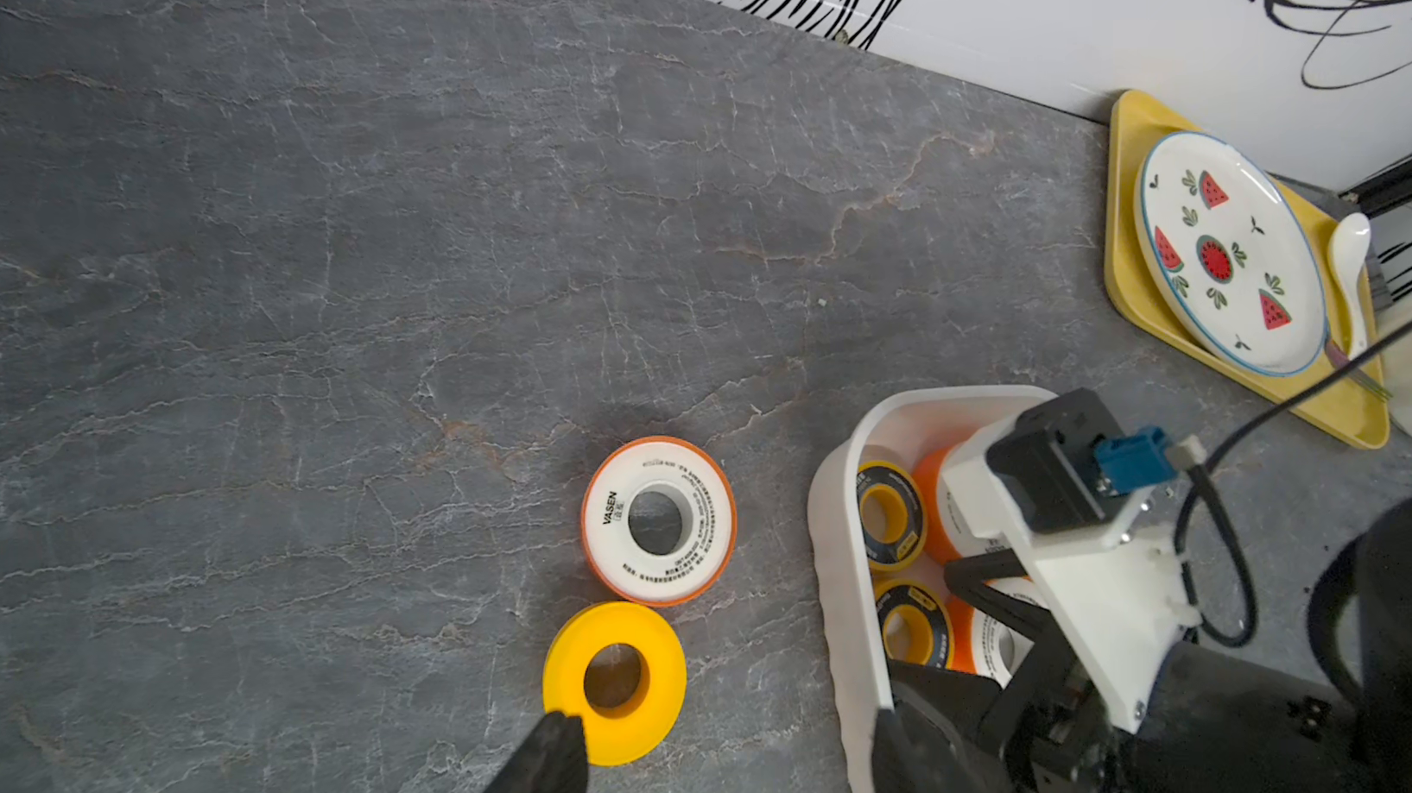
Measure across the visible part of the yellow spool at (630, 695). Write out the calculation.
Physical size ≈ 6.0 cm
Edge pixels: (568, 620), (665, 737)
Apparent size = sqrt((665 - 568)^2 + (737 - 620)^2) = 152 px
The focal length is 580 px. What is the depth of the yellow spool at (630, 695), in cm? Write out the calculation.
Distance from the camera = focal length * physical size / apparent size = 580 * 6.0 / 152 = 22.9 cm
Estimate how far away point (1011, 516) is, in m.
0.185
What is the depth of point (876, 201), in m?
0.388
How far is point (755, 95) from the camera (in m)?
0.378
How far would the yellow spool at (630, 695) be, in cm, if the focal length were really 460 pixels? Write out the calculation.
Distance from the camera = focal length * physical size / apparent size = 460 * 6.0 / 152 = 18.2 cm
